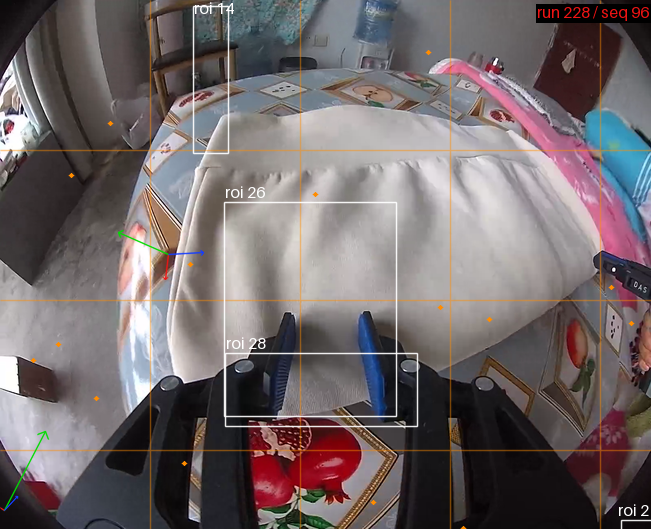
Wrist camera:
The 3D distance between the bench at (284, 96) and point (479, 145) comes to 27.5 cm.
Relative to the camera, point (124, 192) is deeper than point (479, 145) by 55.9 cm.
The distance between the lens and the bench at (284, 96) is 30.8 cm.
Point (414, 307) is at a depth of 13.5 cm.
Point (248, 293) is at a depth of 13.2 cm.
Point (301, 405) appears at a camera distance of 11.0 cm.
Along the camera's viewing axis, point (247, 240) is 14.7 cm out.
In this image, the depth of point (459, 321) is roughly 13.2 cm.
